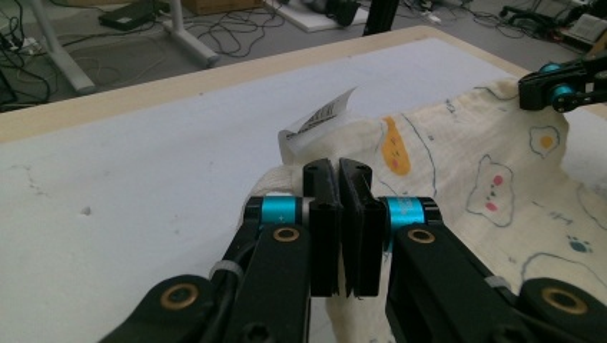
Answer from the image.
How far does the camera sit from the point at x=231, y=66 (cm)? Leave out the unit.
37.3
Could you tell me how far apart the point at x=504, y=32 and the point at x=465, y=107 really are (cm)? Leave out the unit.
318.6
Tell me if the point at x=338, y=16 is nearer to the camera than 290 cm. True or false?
true
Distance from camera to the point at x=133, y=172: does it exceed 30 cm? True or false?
false
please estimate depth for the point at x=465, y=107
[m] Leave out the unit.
0.235
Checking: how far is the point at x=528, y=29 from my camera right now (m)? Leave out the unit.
2.848
